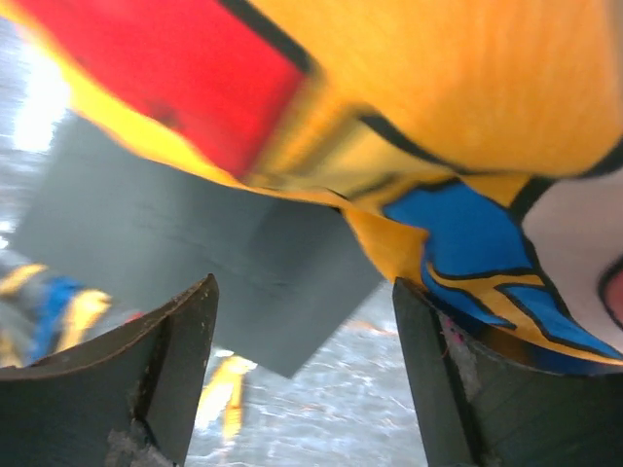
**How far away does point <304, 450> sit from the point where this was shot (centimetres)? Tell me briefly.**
I'd say 31.2 cm.

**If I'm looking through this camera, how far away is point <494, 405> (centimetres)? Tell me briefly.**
About 7.1 cm.

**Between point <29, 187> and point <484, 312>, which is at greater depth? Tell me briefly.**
I'd go with point <29, 187>.

